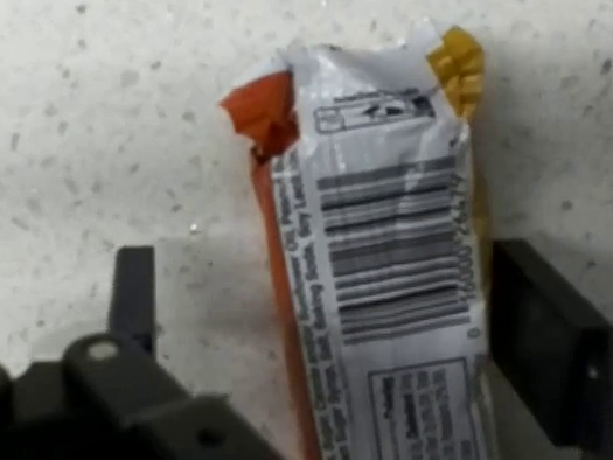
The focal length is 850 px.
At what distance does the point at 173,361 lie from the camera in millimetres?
189

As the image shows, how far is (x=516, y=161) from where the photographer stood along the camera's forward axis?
0.179 metres

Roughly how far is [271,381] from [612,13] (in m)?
0.101

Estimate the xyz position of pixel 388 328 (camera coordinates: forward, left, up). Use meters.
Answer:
(0.160, -0.014, -0.018)

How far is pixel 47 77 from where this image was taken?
16.8cm

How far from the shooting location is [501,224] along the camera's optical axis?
183 millimetres

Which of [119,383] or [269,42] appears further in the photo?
[269,42]

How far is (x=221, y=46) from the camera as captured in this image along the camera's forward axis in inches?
6.60

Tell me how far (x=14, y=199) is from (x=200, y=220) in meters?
0.040

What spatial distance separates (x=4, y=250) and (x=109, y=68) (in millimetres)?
47

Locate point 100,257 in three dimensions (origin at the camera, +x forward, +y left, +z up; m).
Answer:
(0.181, 0.044, -0.006)

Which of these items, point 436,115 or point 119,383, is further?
point 436,115

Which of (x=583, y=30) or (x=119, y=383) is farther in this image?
(x=583, y=30)

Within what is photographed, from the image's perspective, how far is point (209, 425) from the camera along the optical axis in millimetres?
97

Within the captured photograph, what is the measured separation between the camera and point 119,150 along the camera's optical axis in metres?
0.173

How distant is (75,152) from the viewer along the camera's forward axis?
17.3 cm

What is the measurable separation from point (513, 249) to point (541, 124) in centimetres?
2.7

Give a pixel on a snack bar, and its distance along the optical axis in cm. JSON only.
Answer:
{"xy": [390, 253], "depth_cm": 15.6}
